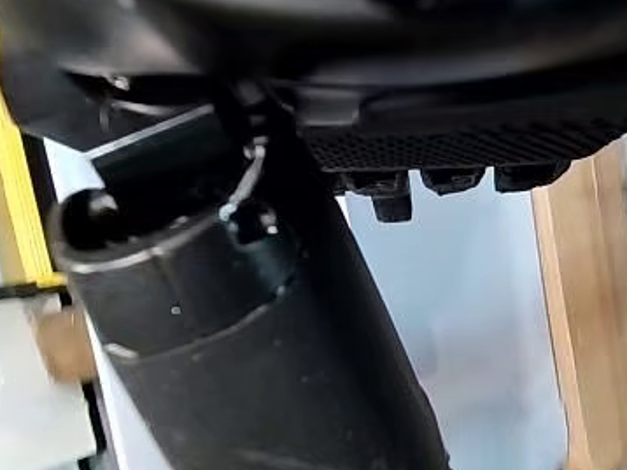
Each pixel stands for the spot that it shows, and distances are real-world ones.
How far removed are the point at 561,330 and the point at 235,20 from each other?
0.528 metres

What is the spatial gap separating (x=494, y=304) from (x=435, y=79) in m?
0.413

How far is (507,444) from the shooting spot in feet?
1.400

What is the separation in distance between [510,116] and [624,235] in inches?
24.23

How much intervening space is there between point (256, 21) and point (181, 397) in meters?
0.043

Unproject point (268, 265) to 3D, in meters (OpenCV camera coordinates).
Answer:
(-0.005, 0.004, 0.063)

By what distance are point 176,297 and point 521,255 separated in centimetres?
47.7

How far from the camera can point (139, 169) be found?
0.066 meters

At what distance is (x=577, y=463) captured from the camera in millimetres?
497

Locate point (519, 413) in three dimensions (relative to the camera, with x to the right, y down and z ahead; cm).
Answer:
(18.7, 16.2, 44.7)

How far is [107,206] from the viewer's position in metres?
0.069

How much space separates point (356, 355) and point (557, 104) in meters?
0.043

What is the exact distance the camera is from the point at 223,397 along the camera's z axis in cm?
6.5

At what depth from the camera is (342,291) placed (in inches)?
2.73

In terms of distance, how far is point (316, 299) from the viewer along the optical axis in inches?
2.61

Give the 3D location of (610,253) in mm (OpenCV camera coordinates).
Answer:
(347, 20, 578)

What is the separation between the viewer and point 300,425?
0.068m

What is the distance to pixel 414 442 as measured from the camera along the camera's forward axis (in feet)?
0.249
